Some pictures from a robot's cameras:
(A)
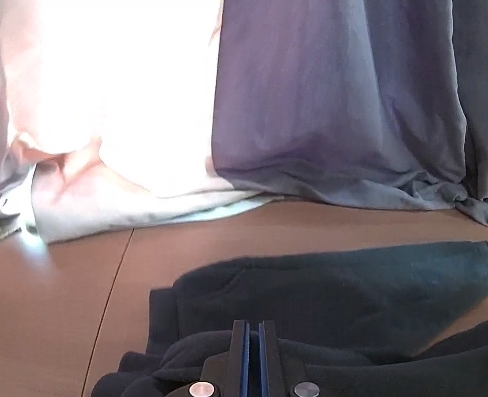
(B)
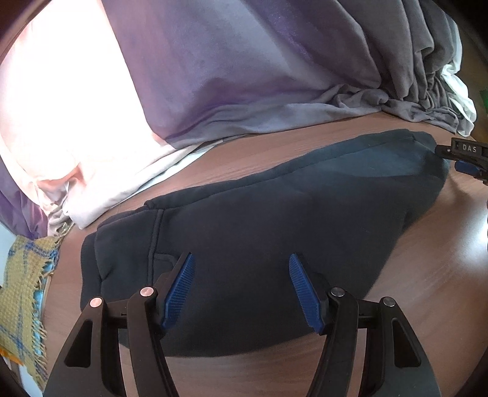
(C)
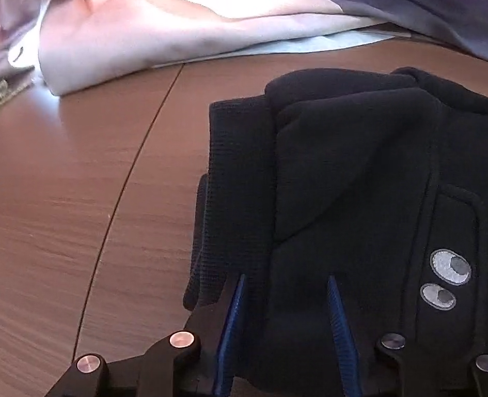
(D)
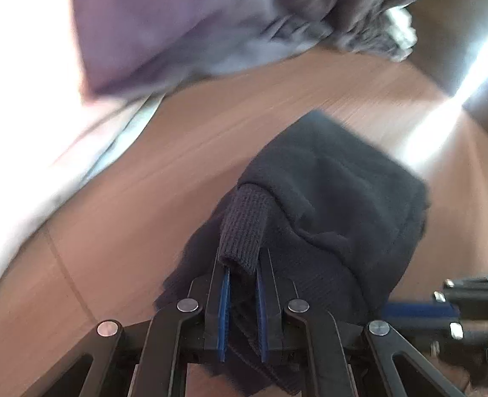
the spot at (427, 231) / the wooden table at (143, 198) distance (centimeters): 37.7
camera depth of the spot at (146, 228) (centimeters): 25.6
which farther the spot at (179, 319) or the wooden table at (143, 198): wooden table at (143, 198)
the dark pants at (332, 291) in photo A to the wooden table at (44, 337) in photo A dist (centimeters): 33.9
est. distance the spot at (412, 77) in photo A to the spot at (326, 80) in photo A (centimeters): 19.8
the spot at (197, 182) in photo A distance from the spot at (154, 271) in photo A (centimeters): 18.8
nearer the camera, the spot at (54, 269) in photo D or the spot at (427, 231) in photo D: spot at (54, 269) in photo D
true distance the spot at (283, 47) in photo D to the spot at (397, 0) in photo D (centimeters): 32.7
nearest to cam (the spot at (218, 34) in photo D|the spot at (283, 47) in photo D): spot at (218, 34) in photo D
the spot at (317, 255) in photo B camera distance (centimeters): 15.2
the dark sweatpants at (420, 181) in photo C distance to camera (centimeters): 12.9
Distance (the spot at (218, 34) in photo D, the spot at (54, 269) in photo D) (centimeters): 39.1
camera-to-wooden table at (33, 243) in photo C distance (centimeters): 19.0
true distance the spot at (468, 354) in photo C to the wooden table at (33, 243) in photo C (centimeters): 26.6
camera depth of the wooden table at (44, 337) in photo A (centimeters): 27.8
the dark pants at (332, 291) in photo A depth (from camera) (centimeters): 32.6
